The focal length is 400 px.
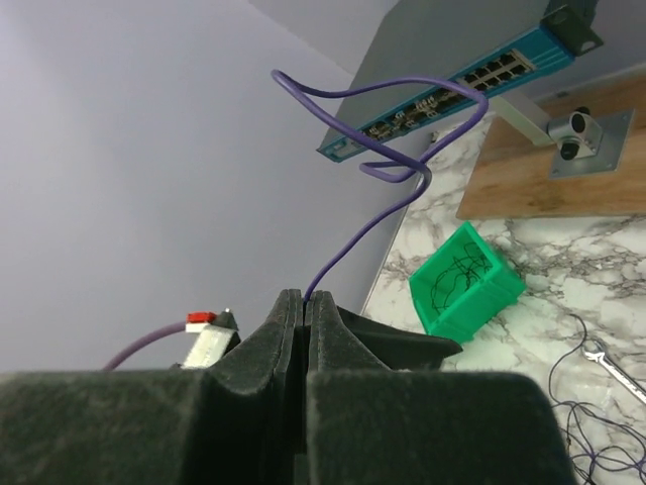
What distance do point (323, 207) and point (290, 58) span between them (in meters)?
0.335

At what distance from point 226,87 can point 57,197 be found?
382 mm

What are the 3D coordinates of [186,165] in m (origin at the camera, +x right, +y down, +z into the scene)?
(-0.278, -0.158, 0.787)

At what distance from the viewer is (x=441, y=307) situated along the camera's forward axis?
2.226 feet

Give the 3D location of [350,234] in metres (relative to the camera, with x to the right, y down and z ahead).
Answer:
(0.059, -0.023, 0.936)

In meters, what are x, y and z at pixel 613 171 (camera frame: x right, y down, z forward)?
(0.384, -0.098, 0.523)

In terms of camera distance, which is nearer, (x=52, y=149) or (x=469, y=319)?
(x=469, y=319)

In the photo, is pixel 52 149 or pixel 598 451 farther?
pixel 52 149

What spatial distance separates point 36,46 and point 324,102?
544mm

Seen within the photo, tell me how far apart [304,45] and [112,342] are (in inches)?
28.81

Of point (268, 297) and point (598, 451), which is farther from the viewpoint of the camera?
point (268, 297)

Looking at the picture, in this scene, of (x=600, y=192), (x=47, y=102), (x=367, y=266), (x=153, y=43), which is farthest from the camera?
(x=367, y=266)

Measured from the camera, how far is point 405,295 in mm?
796

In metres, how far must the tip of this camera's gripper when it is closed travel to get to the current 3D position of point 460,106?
0.327

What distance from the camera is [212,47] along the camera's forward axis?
0.799 metres

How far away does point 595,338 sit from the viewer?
0.466m

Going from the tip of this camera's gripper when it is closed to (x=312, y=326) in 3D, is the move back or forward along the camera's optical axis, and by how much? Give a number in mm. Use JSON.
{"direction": "back", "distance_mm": 47}

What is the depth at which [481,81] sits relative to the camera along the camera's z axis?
1.159ft

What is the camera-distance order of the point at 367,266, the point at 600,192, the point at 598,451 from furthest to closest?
1. the point at 367,266
2. the point at 600,192
3. the point at 598,451

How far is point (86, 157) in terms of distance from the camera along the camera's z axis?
28.14 inches

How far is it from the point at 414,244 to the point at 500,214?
0.709 feet

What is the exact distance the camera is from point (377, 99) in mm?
529

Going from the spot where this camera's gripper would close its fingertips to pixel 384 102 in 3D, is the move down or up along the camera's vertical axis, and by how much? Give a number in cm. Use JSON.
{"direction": "up", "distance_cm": 19.8}

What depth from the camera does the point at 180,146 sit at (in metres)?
0.780

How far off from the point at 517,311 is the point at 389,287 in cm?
31.8

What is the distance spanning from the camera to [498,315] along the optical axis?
0.593 meters

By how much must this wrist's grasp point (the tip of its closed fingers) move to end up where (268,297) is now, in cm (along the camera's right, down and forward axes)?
(-11.7, 9.5, 71.5)
